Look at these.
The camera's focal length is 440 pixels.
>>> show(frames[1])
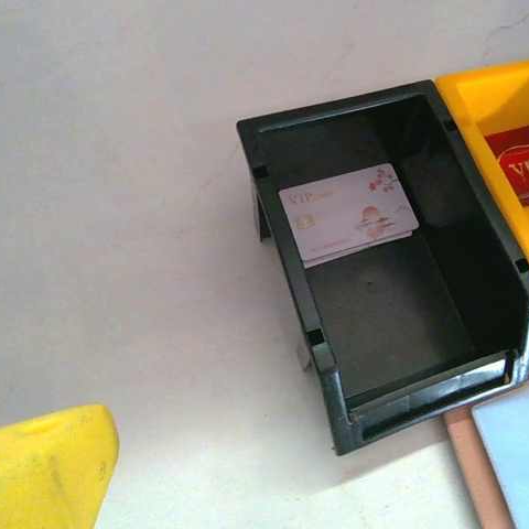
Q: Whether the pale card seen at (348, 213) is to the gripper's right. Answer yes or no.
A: Yes.
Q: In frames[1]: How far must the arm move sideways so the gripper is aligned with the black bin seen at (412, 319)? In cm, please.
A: Right by 5.4 cm.
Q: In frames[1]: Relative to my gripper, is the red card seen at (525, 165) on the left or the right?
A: Right.
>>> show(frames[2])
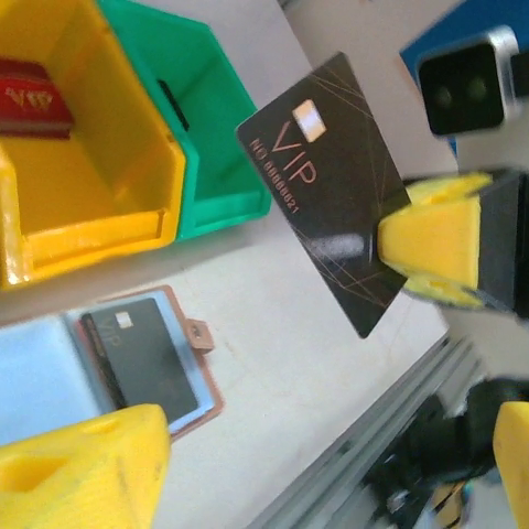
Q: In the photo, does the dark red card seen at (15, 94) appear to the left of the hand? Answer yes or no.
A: Yes.
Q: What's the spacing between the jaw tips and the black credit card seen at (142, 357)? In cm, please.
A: 22.9 cm.
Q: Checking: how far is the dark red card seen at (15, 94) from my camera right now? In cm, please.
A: 29.5 cm.
